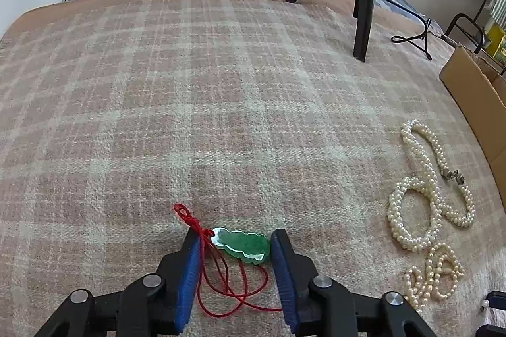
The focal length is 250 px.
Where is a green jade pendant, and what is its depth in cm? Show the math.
Position in the image: (244, 243)
Endpoints: (238, 258), (242, 231)
Size in pixels = sqrt((242 - 238)^2 + (258 - 231)^2) = 27 px
Actual size: about 1.3 cm
Distance = focal length * actual size / size in pixels = 250 * 1.3 / 27 = 12.0 cm
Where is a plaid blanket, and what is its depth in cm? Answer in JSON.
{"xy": [155, 121], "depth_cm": 14.7}
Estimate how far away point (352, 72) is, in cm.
19.7
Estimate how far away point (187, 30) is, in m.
0.203
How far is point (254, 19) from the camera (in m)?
0.226
